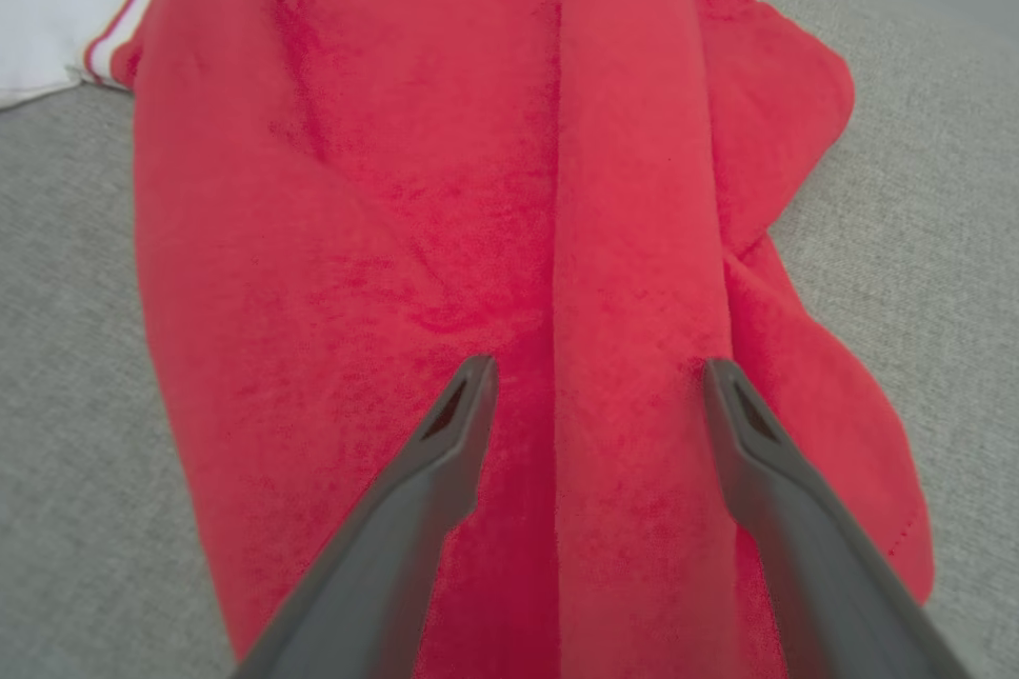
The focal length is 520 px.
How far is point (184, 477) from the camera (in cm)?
12.0
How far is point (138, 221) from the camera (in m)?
0.132
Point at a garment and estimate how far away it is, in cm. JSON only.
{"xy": [478, 147], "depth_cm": 15.6}
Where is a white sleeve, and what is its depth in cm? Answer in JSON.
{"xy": [53, 5], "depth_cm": 17.6}
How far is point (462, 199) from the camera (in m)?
0.149
